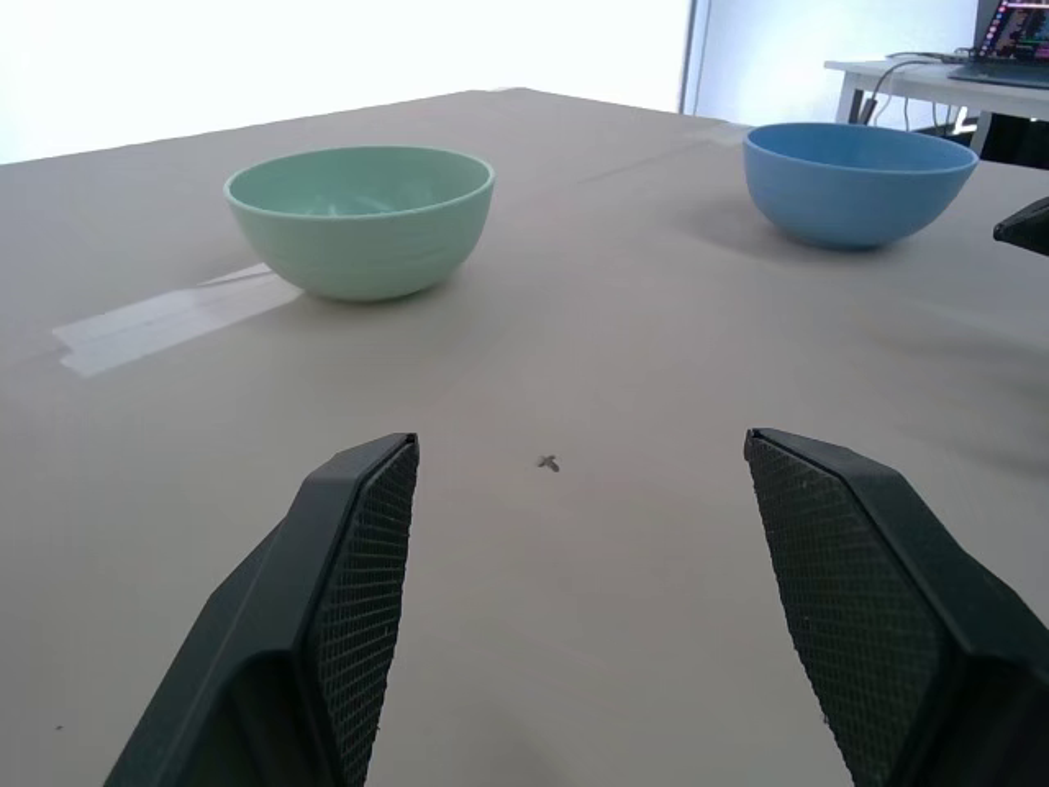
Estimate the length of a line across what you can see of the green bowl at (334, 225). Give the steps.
Actual size ≈ 12.0 cm
Edges: (243, 230), (485, 217)
Size in the image = √((485 − 243)² + (230 − 217)²) = 242 px
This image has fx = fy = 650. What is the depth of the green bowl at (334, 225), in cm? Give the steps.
Depth = focal length × actual size ÷ size in the image = 650 × 12.0 ÷ 242 = 32.2 cm
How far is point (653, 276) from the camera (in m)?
0.38
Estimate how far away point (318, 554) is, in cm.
6.7
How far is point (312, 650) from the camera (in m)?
0.06
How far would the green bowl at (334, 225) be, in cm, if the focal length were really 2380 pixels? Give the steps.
Depth = focal length × actual size ÷ size in the image = 2380 × 12.0 ÷ 242 = 118.0 cm
